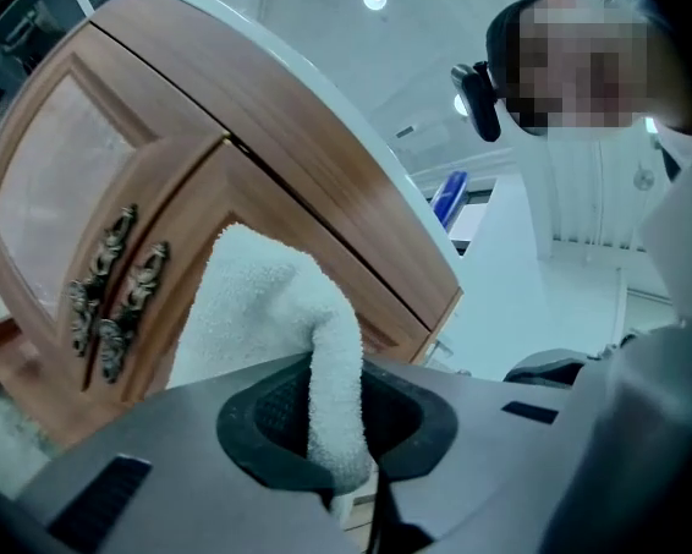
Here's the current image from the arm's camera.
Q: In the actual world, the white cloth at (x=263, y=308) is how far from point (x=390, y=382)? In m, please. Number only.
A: 0.062
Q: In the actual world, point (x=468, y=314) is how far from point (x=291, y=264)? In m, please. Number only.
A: 3.096
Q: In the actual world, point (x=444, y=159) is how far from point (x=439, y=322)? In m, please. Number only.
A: 5.693
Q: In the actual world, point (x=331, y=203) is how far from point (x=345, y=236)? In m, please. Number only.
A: 0.028
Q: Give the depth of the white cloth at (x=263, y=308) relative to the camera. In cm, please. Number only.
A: 7.8
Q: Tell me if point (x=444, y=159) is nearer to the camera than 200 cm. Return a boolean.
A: False
